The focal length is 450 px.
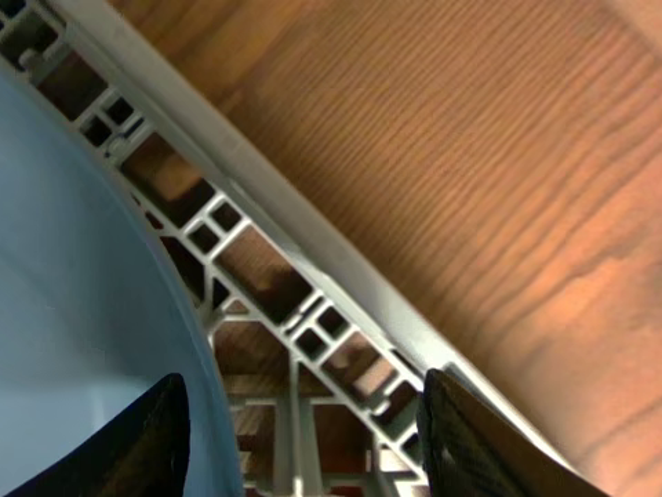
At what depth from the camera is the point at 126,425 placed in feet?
0.22

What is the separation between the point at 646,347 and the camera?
0.23m

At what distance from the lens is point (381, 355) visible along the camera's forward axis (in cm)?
20.9

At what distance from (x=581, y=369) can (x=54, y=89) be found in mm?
284

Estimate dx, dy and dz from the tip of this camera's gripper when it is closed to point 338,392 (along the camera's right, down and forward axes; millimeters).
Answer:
(11, 31, 110)

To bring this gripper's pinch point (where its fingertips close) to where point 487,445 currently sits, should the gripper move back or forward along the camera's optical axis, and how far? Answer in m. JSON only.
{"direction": "back", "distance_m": 0.024}

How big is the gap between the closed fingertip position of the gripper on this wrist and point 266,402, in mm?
117

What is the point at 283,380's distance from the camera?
8.18 inches

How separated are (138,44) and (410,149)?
0.13 meters

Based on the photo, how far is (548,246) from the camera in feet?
0.74

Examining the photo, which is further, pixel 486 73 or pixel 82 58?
pixel 486 73

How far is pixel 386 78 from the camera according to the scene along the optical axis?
21.5cm

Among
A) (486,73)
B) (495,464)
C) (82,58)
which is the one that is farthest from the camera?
(486,73)

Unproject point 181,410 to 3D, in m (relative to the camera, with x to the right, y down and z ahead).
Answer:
(-0.030, 0.033, 0.089)

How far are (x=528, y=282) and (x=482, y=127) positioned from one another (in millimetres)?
78

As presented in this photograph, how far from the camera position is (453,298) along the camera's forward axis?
8.68 inches

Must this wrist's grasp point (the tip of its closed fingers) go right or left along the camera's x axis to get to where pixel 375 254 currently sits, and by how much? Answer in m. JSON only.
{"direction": "right", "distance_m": 0.029}

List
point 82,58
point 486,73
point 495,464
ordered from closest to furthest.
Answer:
point 495,464, point 82,58, point 486,73

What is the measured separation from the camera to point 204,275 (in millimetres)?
199

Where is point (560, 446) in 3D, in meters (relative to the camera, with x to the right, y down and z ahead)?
(0.112, 0.097, 0.226)

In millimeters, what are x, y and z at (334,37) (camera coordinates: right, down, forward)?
(1, -100, 212)

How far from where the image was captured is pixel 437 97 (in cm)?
21.8

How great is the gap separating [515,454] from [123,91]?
0.659ft

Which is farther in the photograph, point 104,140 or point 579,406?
point 579,406

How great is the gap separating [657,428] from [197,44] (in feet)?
0.95

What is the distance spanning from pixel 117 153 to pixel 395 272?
5.47 inches

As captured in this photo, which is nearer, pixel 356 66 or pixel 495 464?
pixel 495 464
